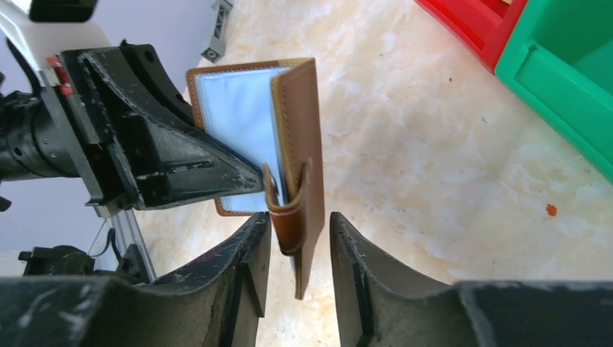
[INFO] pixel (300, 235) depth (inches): 4.8
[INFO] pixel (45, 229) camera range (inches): 25.8
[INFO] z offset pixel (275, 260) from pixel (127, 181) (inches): 4.7
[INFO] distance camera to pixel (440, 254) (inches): 8.3
